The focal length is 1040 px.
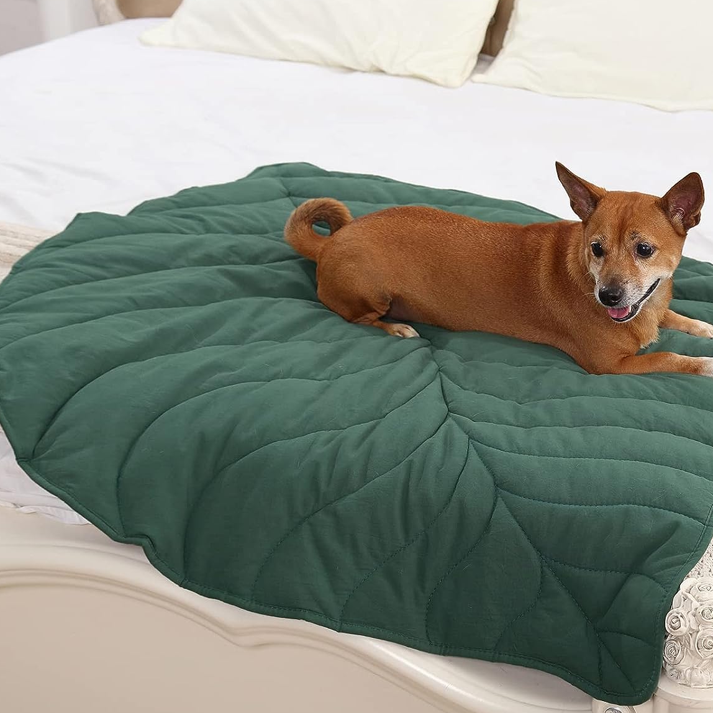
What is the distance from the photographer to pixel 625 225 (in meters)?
1.21

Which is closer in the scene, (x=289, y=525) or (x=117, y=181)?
(x=289, y=525)

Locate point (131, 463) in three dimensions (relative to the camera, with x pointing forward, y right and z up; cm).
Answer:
(109, -23, -11)

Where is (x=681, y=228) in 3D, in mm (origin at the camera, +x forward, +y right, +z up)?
(1237, 389, 153)

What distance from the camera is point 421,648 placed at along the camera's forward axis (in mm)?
1002

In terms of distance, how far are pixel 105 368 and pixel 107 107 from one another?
4.01 feet

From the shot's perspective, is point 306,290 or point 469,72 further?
point 469,72

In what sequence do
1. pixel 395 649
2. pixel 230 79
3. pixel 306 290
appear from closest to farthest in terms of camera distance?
1. pixel 395 649
2. pixel 306 290
3. pixel 230 79

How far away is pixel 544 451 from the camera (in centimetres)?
105

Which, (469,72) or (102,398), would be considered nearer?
(102,398)

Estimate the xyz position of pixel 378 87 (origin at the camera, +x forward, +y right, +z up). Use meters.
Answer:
(2.42, 0.05, 0.62)

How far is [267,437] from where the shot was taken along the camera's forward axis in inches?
42.5

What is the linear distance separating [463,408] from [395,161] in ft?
3.08

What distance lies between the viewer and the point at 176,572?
107cm

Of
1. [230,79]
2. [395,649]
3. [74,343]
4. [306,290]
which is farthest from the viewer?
[230,79]

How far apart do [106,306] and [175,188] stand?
590 millimetres

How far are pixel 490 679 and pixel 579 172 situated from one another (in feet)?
3.76

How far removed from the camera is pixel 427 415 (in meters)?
1.11

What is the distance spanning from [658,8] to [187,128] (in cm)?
107

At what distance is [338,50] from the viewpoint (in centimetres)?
255

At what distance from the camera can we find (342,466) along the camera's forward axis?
104 cm

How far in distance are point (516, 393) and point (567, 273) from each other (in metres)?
0.20

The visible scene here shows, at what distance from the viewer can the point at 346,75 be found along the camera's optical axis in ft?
8.26
